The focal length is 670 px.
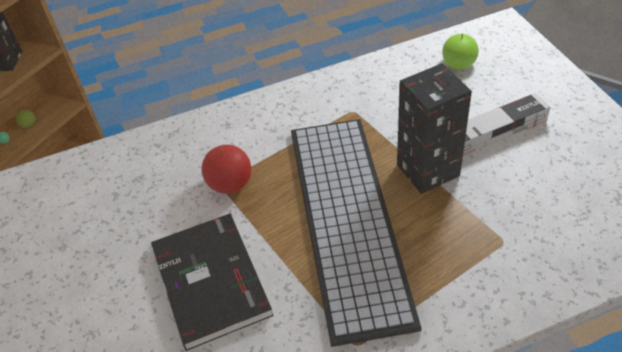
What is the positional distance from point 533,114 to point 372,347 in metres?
0.52

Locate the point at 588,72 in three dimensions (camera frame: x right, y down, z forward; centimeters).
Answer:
(83.1, -31.1, 199.9)

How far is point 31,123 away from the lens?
7.573 ft

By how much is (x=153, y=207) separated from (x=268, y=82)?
170.9 cm

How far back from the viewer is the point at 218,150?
3.633ft

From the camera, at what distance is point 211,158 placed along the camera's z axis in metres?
1.10

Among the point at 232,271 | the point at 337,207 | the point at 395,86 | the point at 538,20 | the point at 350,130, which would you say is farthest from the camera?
the point at 538,20

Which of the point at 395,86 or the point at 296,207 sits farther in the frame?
the point at 395,86

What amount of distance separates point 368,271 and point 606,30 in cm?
153.2

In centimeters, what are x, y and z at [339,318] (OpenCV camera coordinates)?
(4.0, 20.3, 95.1)

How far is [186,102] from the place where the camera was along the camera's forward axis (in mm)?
2741

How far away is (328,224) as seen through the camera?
1.06 metres

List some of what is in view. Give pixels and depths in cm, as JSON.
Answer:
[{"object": "keyboard", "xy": [352, 236], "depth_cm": 104.9}, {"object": "box", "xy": [505, 122], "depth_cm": 115.4}, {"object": "book", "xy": [210, 281], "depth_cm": 100.7}]

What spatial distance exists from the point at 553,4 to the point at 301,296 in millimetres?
1662

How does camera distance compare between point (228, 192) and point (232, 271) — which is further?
point (228, 192)

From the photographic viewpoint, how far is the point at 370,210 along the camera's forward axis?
3.545ft

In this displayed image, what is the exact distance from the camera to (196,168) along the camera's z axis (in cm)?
119.1

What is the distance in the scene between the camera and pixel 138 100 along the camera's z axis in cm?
277.0
